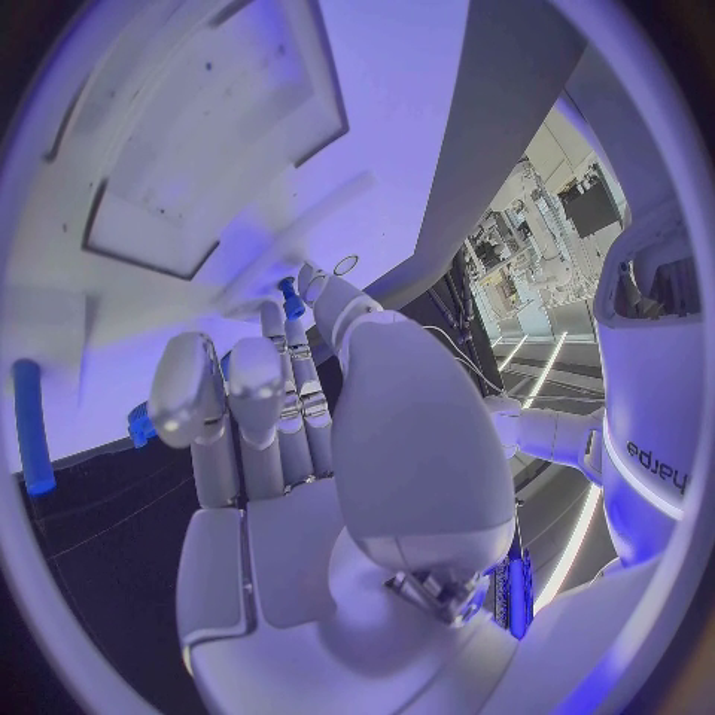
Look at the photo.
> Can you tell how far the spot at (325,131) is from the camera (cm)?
4.3 centimeters.
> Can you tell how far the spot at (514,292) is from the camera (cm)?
270.4 centimeters.
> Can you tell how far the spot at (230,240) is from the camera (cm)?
7.1 centimeters.
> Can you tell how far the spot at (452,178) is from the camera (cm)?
12.6 centimeters.
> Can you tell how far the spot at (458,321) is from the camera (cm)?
65.1 centimeters.
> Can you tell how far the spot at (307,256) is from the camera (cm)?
11.8 centimeters.
